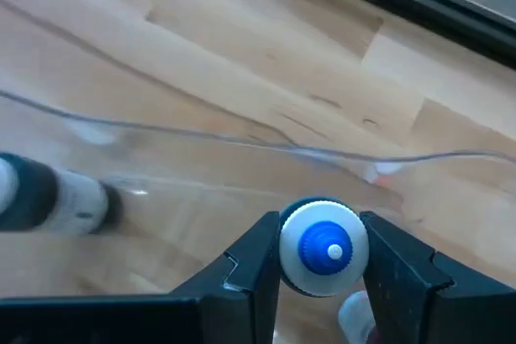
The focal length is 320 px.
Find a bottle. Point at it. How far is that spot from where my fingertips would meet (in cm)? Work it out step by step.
Where the fingertips would meet: pixel (326, 229), depth: about 10.9 cm
Bottle: pixel (41, 197), depth: about 14.2 cm
Ahead = object depth - fingertip depth = 14.2 - 10.9 = 3.3 cm
Right of the fingertips: about -12.5 cm
Down from the fingertips: about -0.9 cm
Distance = sqrt(ahead^2 + right^2 + down^2) = sqrt(3.3^2 + (-12.5)^2 + (-0.9)^2) = 13.0 cm
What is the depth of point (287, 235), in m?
0.095
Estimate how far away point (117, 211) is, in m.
0.216
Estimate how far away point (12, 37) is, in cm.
24.5
